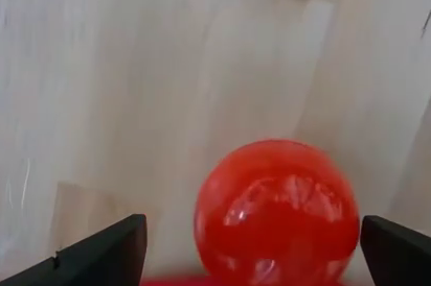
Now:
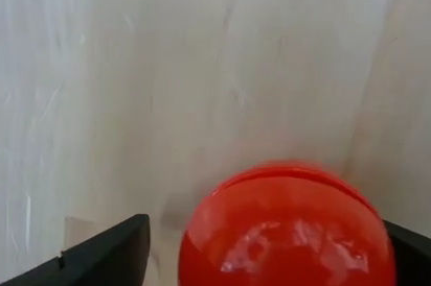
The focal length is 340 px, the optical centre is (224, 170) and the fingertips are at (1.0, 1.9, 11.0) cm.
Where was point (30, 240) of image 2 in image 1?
[25, 201]
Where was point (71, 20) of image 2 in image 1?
[83, 30]
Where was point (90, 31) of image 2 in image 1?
[98, 40]
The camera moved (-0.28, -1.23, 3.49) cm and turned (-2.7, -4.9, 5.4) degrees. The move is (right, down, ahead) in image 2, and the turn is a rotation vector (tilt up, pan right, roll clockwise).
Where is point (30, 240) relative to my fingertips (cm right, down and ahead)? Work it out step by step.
Match in image 1: (25, 201)
Lens distortion: small
Without the rotation = (25, 201) rotated by (2.7, 4.9, -5.4) degrees = (66, 200)
Disparity in y = 200 - 240 = -40 px
Pixels from centre = 200 - 170 = 30 px
Depth = (focal length · move down - pixels from centre · move ahead) / disparity = (340 · (-1.23) - 30 · 3.49) / (-40) = (-418.2 - 104.7) / (-40) = -522.9 / (-40) = 13.1 cm
Right of the camera = (x - centre x) · depth / focal length = (30 - 224) · 13.1 / 340 = -7.5 cm
Down from the camera = (y - centre y) · depth / focal length = (240 - 170) · 13.1 / 340 = 2.7 cm
Offset = (right, down, depth) - fingertips = (-7.5, 2.7, 13.1) - (1.0, 1.9, 11.0) = (-8.5, 0.8, 2.1) cm
If I closed now, would that point be between the fingertips? no
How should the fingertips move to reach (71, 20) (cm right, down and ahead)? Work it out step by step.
Match in image 1: (83, 30)
Lens distortion: small
Without the rotation = (83, 30) rotated by (2.7, 4.9, -5.4) degrees = (101, 28)
Disparity in x = 101 - 71 = 30 px
Pixels from centre = 101 - 224 = -123 px
Depth = (focal length · move right - pixels from centre · move ahead) / disparity = (340 · (-0.28) - (-123) · 3.49) / 30 = (-95.2 - (-429.27)) / 30 = 334.07 / 30 = 11.1 cm
Right of the camera = (x - centre x) · depth / focal length = (71 - 224) · 11.1 / 340 = -5.0 cm
Down from the camera = (y - centre y) · depth / focal length = (20 - 170) · 11.1 / 340 = -4.9 cm
Offset = (right, down, depth) - fingertips = (-5.0, -4.9, 11.1) - (1.0, 1.9, 11.0) = (-6.0, -6.8, 0.1) cm
If I closed now, would that point be between the fingertips? no
